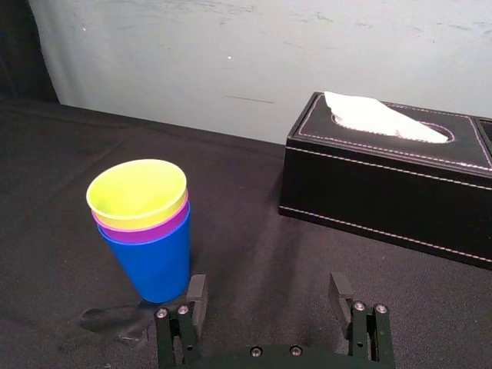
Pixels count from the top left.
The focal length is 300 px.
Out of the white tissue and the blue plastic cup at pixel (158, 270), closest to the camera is the blue plastic cup.
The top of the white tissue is 0.111 m above the work surface.
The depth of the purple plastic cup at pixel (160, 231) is 0.190 m.
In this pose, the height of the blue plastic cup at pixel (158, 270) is 0.078 m.
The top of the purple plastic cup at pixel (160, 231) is 0.090 m above the work surface.
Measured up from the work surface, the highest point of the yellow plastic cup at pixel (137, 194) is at 0.104 m.
